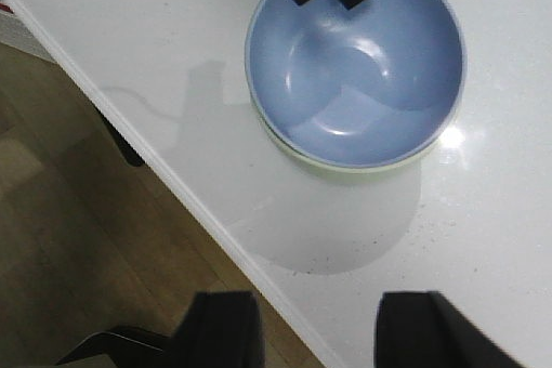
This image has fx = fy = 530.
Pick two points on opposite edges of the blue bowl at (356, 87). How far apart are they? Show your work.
Real size ~ 13.2 cm
Edges: (256, 106), (456, 27)
Size in pixels = sqrt((456 - 256)**2 + (106 - 27)**2) = 215 px
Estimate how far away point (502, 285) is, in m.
0.343
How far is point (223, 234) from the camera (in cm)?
36.2
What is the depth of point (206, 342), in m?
0.091
